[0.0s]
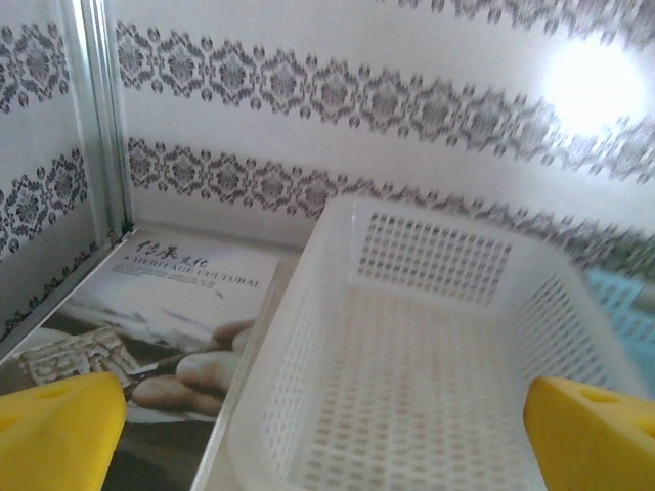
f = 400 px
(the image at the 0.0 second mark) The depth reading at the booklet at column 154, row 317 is 0.357 m.
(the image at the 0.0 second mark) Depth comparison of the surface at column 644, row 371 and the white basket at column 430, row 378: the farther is the surface at column 644, row 371.
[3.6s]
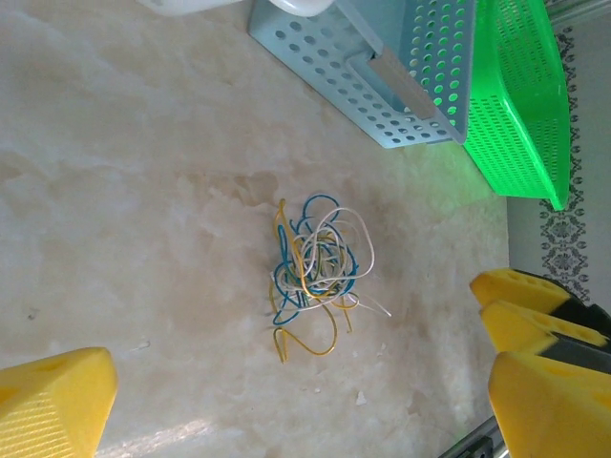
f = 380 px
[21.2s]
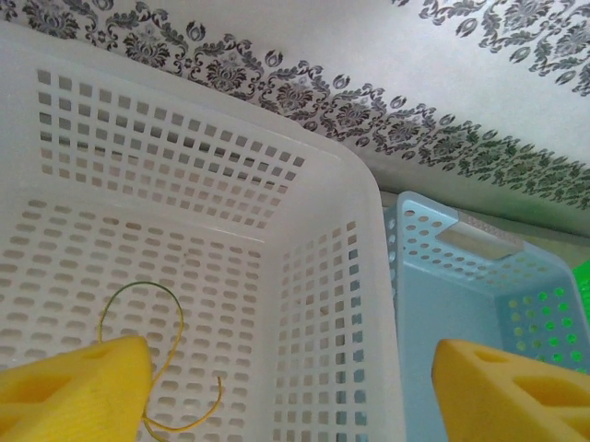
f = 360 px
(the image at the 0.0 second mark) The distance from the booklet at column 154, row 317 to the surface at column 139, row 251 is 0.107 m.
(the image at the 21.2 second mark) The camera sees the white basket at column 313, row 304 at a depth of 0.243 m.
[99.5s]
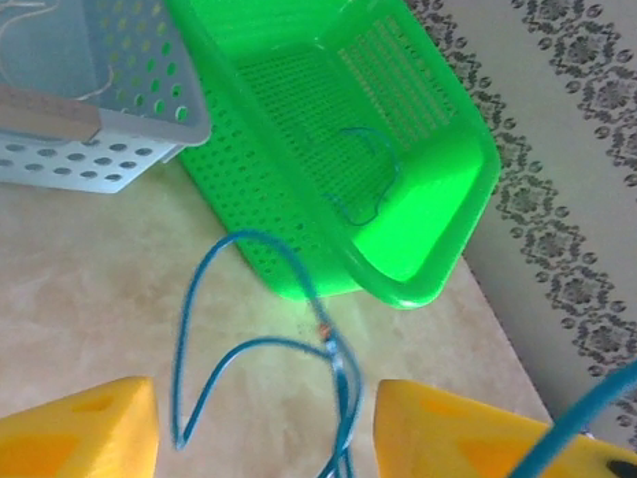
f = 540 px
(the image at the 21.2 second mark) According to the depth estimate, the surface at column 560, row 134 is 0.373 m from the camera.
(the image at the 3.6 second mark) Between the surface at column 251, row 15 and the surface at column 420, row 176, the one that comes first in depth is the surface at column 251, row 15.
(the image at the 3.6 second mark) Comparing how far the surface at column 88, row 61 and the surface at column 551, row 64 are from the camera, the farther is the surface at column 551, row 64.
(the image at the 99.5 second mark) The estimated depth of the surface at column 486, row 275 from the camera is 0.711 m.
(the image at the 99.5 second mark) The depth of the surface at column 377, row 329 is 0.451 m.
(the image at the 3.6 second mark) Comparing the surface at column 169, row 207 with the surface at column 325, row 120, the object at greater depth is the surface at column 325, row 120.
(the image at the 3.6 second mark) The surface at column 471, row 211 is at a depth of 0.563 m.
